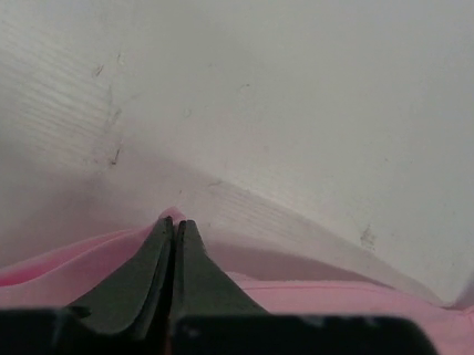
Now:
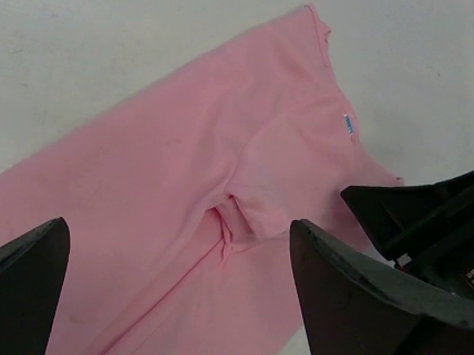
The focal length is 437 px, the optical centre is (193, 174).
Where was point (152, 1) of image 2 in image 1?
[364, 146]
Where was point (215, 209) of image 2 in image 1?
out of view
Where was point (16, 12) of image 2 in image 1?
[229, 136]
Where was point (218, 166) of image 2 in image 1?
hidden
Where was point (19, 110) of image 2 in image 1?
hidden
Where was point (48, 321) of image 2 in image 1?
on the gripper
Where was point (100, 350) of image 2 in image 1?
out of view
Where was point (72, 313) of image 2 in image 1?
out of view
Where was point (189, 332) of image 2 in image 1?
out of view
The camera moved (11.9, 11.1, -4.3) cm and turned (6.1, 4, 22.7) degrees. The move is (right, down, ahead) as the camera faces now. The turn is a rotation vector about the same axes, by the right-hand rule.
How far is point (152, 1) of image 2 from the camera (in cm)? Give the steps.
Match in image 1: (364, 146)
Lens distortion: small
Without the rotation = (364, 146) rotated by (-6.1, -4, -22.7) degrees = (315, 136)
Shift in x = 315 - 152 = 163 px
Pixels from centre = 315 - 193 = 122 px
Depth = (focal length × move right - pixels from centre × move ahead) / shift = (437 × 11.9 - 122 × (-4.3)) / 163 = (5200.3 - (-524.6)) / 163 = 5724.9 / 163 = 35.1 cm
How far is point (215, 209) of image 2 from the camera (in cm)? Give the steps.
Match in image 1: out of view, so can't triangulate
Estimated depth ≈ 35.0 cm
